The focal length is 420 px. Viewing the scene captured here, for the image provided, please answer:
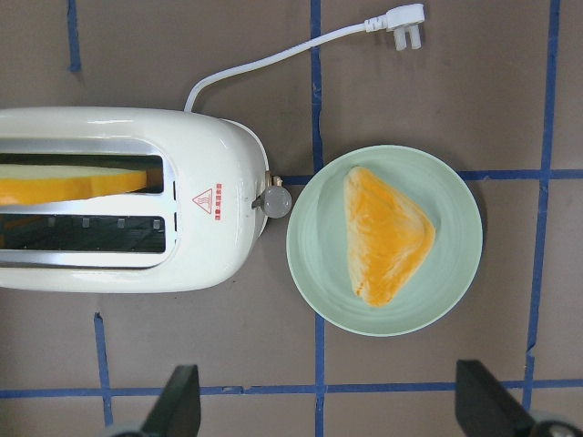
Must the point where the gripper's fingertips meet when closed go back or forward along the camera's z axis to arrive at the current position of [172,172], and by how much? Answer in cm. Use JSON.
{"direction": "forward", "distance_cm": 12.9}

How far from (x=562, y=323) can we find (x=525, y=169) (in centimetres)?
18.0

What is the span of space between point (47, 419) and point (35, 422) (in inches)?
0.65

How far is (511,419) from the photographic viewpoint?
11.0cm

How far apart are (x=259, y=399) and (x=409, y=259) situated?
0.775 ft

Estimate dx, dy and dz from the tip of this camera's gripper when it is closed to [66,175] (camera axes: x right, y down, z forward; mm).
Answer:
(-147, -84, 88)

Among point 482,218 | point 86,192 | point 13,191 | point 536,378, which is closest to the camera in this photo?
point 13,191

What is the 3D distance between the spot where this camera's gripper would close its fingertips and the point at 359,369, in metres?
0.34

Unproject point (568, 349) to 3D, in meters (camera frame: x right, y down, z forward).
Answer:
(0.307, 0.151, 0.472)

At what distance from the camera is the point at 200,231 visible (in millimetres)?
291

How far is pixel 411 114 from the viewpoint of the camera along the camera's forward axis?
1.416 feet

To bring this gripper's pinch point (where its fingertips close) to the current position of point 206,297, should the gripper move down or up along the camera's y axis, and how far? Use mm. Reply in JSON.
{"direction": "down", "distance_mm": 30}

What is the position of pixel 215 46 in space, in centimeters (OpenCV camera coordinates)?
(-8.1, -16.9, 42.1)

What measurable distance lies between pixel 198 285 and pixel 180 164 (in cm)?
8.6

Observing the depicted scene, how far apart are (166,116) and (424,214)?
26.7 cm

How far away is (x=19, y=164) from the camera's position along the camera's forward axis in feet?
0.95

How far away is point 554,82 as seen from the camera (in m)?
0.43

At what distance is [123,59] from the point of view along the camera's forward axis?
423mm

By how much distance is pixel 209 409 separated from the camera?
1.589 feet

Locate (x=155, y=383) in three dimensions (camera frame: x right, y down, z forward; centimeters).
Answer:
(-16.1, 19.2, 48.0)

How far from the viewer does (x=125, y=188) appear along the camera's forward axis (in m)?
0.28

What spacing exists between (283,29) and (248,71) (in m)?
0.05

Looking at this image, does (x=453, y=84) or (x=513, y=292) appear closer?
(x=453, y=84)

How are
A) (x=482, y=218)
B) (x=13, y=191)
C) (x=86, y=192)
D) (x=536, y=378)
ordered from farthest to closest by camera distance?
(x=536, y=378), (x=482, y=218), (x=86, y=192), (x=13, y=191)

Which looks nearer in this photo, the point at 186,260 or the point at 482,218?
the point at 186,260

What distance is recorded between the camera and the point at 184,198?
0.945ft

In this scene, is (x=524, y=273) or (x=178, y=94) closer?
(x=178, y=94)
